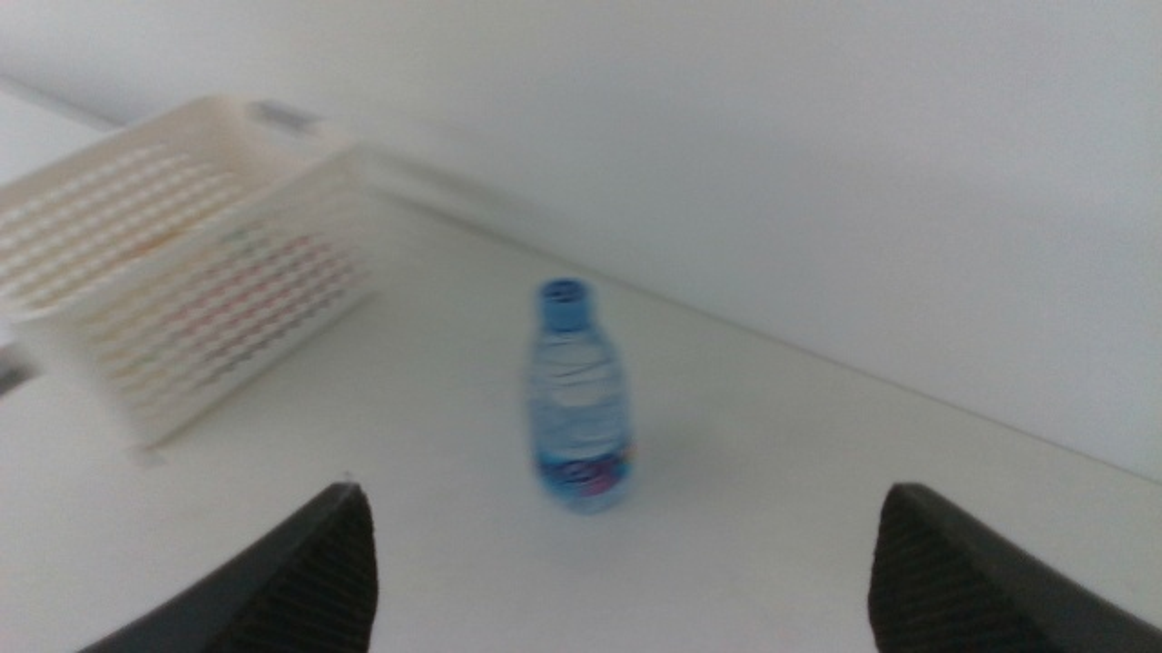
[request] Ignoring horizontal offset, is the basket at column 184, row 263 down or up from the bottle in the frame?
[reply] up
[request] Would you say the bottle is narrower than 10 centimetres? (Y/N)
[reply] Y
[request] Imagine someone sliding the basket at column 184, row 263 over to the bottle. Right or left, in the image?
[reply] right
